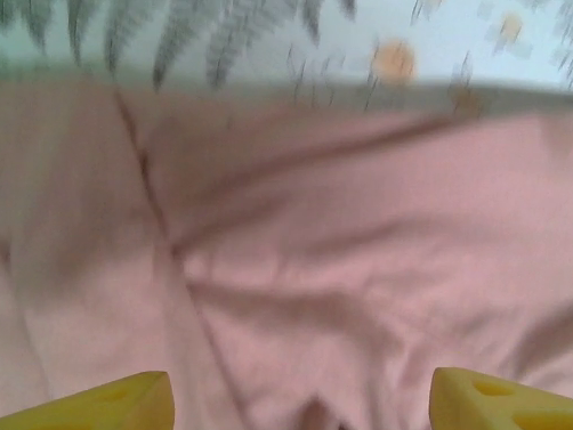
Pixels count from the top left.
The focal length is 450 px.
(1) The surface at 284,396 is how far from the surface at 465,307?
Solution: ~8.5 centimetres.
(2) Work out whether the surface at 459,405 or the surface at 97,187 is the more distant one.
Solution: The surface at 97,187.
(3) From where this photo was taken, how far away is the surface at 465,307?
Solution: ~18.8 centimetres.
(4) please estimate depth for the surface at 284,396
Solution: ~17.6 centimetres.
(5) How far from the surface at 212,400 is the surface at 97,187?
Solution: ~9.3 centimetres.
